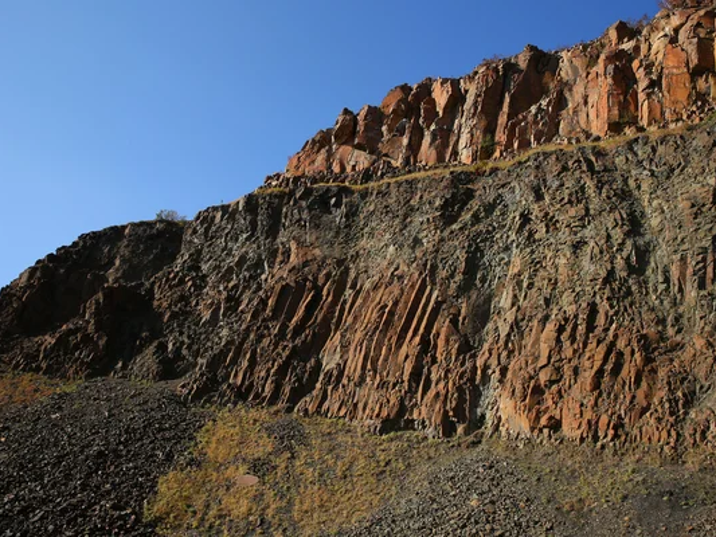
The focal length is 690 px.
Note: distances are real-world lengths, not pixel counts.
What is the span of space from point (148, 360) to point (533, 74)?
2779 cm

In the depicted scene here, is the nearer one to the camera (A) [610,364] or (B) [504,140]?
(A) [610,364]

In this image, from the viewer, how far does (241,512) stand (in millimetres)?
25301

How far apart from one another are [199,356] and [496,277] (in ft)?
55.4

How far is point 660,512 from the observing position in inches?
765

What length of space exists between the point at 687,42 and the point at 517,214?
12.1 metres

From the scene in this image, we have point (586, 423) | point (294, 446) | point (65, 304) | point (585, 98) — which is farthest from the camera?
point (65, 304)

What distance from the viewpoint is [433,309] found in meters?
30.8

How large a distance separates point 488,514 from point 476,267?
13.0 m

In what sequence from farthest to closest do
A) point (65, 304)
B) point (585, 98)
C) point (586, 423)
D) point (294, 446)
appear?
point (65, 304)
point (585, 98)
point (294, 446)
point (586, 423)

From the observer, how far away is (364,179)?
4159cm

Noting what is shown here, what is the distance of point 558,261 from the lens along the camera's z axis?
28.9 m

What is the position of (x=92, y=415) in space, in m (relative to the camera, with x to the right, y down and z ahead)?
(-12.57, 6.95, 32.63)

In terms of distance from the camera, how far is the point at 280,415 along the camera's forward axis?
31619mm

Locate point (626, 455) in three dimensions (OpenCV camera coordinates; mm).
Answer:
(8679, 6052, 22031)

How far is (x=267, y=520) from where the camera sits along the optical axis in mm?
24644

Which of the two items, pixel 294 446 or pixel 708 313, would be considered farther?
pixel 294 446

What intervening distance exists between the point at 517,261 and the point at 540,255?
1046 millimetres

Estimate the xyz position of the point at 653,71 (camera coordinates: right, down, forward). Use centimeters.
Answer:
(1483, -987, 3419)

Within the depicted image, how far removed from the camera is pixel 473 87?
4215 centimetres

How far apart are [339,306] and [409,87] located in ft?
62.7

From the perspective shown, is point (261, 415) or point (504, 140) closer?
point (261, 415)

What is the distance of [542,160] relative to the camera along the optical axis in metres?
33.9
